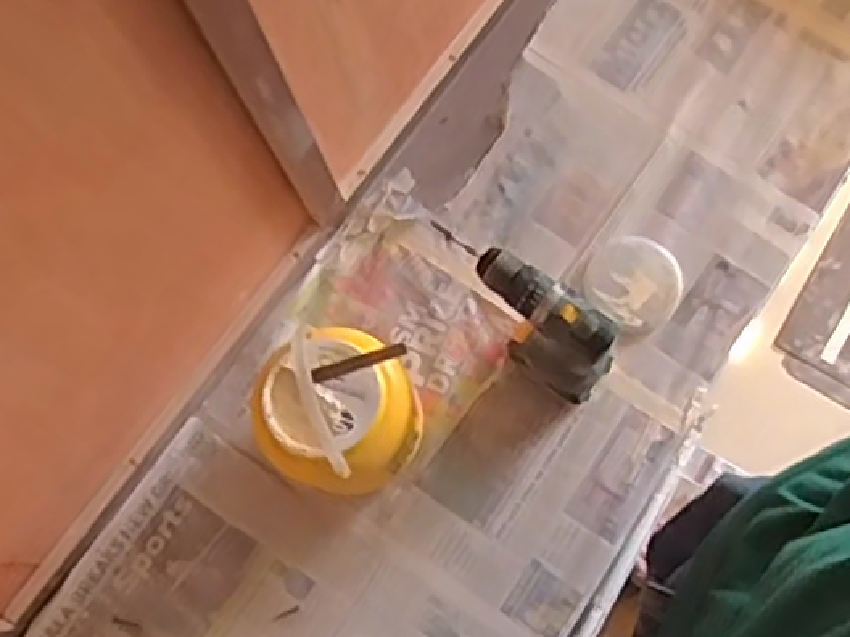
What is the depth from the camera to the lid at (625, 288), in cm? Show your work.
Edge pixels: (599, 247), (670, 320)
Real size parallel to the image plane: about 12.7 cm
Size in pixels = sqrt((670 - 599)^2 + (320 - 247)^2) = 102 px
Focal length: about 930 px
Distance = focal length * real size / size in pixels = 930 * 12.7 / 102 = 115.8 cm
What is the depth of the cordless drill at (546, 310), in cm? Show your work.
Edge pixels: (433, 226), (611, 367)
Real size parallel to the image plane: about 25.3 cm
Size in pixels = sqrt((611 - 433)^2 + (367 - 226)^2) = 227 px
Distance = focal length * real size / size in pixels = 930 * 25.3 / 227 = 103.7 cm
